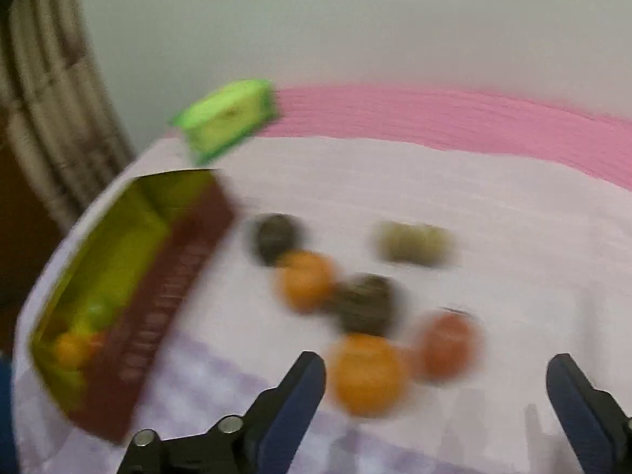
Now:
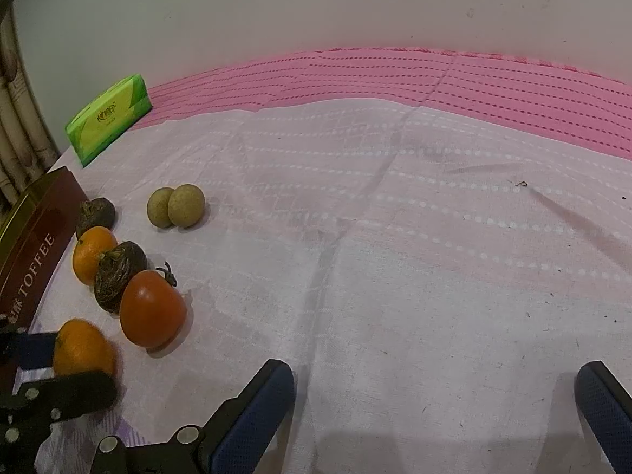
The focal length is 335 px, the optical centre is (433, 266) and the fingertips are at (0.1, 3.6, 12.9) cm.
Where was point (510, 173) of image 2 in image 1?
out of view
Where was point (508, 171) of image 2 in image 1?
out of view
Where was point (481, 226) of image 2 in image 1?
out of view
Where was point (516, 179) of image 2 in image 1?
out of view
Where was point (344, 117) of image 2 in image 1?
[543, 179]
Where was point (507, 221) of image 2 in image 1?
out of view
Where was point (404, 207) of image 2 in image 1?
[621, 271]
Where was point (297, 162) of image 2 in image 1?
[517, 216]
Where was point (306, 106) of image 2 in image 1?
[499, 158]
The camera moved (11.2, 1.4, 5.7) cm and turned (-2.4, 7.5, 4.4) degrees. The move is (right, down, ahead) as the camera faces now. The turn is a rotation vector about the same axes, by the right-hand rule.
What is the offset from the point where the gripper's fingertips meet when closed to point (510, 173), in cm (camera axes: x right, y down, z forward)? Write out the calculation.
In image 1: out of view, so can't triangulate
Depth: about 16.6 cm
Right of the camera: about 4.0 cm
Down from the camera: about -4.8 cm
Offset = (right, down, depth) - fingertips = (4.0, -4.8, 16.6) - (0.1, 3.6, 12.9) = (3.9, -8.4, 3.7) cm
Would closing now pinch that exact spot? no
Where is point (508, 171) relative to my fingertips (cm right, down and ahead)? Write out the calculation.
In image 1: out of view, so can't triangulate
Depth: about 16.7 cm
Right of the camera: about 4.0 cm
Down from the camera: about -5.0 cm
Offset = (right, down, depth) - fingertips = (4.0, -5.0, 16.7) - (0.1, 3.6, 12.9) = (3.9, -8.6, 3.8) cm
Would closing now pinch that exact spot? no
